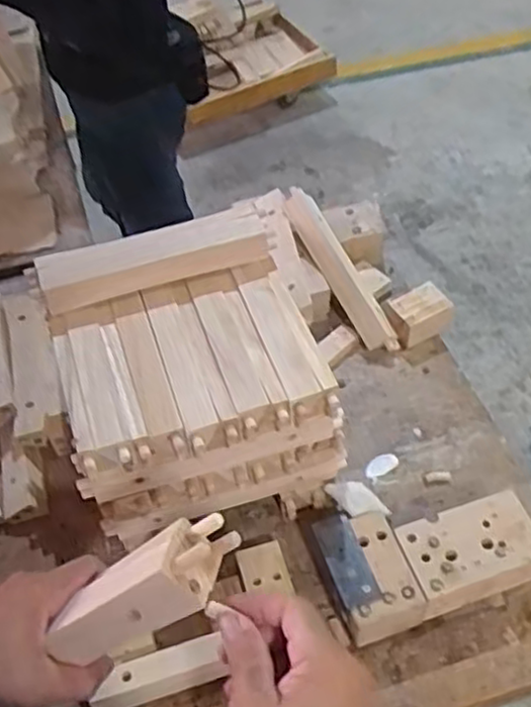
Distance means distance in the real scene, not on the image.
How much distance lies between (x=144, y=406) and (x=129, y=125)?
2.717 feet

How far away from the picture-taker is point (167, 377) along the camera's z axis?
727 millimetres

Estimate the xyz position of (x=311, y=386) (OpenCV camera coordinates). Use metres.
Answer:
(0.043, 0.031, 0.685)

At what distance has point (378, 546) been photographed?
73.9 centimetres

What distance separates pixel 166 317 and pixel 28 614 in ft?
1.20

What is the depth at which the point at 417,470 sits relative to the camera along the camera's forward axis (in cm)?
85.3

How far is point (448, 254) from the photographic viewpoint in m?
2.26

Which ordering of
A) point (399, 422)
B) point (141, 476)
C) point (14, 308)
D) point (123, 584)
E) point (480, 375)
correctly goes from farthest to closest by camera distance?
point (480, 375) > point (14, 308) > point (399, 422) > point (141, 476) > point (123, 584)

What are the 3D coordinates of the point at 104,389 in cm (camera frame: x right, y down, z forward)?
(-15.8, 3.6, 71.1)

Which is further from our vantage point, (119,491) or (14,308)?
(14,308)

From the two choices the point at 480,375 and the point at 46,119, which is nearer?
the point at 46,119

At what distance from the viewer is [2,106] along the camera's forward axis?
4.357ft

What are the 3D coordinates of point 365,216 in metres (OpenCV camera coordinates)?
(0.149, -0.204, 1.088)

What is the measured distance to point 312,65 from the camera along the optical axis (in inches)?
102.38

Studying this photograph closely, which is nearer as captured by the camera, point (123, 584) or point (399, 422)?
point (123, 584)

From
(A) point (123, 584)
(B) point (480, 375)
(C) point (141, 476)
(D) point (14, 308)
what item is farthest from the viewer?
(B) point (480, 375)

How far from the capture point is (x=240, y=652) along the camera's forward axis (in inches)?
16.70

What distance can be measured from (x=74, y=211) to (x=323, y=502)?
668 millimetres

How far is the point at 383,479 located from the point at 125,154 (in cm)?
93.6

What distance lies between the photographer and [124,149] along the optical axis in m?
1.46

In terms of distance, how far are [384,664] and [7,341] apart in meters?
0.61

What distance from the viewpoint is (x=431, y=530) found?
0.74m

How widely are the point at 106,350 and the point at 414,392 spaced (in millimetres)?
403
